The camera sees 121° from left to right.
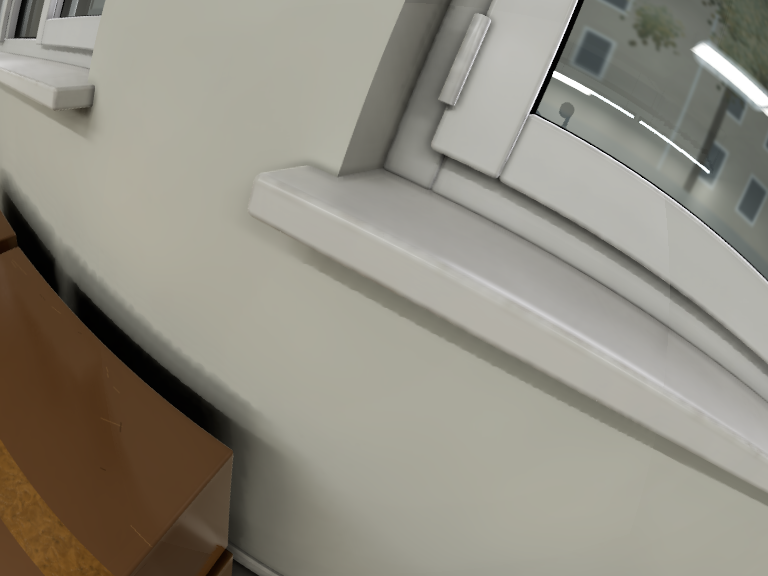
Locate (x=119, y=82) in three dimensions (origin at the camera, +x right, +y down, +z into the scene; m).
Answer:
(-0.301, -0.234, 0.289)

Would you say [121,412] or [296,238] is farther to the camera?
[121,412]

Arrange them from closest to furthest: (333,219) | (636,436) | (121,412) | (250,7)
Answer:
(333,219) < (250,7) < (636,436) < (121,412)

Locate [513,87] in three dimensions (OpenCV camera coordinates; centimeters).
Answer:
(9.9, -15.3, 23.7)

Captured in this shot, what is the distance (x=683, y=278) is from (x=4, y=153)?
4.194ft

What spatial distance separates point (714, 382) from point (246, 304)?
17.00 inches

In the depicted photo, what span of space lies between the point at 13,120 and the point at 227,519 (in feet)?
3.02

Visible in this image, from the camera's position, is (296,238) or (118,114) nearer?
(296,238)

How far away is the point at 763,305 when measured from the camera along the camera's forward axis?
207 millimetres

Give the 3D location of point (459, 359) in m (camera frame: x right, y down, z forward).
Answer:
(0.057, 0.054, 0.269)

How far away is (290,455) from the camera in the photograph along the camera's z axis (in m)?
0.40

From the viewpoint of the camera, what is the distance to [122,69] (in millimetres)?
282

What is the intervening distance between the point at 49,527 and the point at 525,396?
0.41 meters

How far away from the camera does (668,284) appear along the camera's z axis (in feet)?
0.86

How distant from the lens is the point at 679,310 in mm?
265

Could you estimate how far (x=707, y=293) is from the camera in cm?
23.0

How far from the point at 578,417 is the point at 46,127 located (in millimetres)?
827

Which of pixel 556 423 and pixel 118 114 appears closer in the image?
pixel 556 423

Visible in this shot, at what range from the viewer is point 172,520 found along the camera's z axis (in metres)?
0.23

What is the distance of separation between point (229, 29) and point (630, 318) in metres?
0.40

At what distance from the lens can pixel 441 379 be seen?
28.1 cm

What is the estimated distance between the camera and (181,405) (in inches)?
18.16

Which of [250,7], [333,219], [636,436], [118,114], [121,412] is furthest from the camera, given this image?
[118,114]
